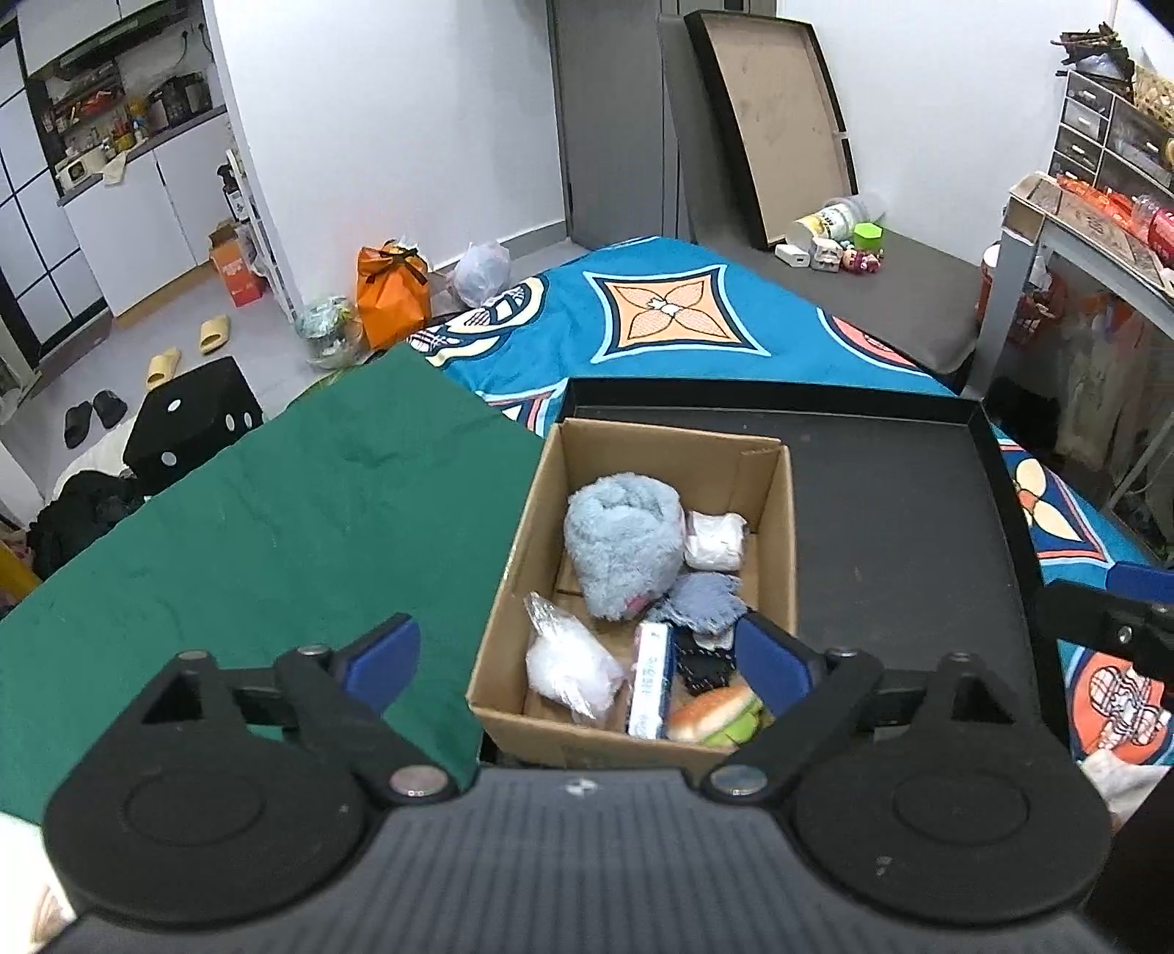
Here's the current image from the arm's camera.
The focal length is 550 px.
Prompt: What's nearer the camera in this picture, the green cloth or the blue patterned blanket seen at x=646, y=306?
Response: The green cloth, by the look of it.

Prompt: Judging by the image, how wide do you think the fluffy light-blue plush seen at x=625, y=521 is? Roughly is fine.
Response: I'd put it at 3 in.

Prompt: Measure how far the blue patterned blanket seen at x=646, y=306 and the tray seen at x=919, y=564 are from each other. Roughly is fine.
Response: That's roughly 16 in.

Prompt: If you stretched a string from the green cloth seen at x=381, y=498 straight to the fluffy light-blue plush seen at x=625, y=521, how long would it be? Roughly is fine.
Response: Close to 10 in.

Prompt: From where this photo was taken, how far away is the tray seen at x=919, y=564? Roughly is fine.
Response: 15 in or so.

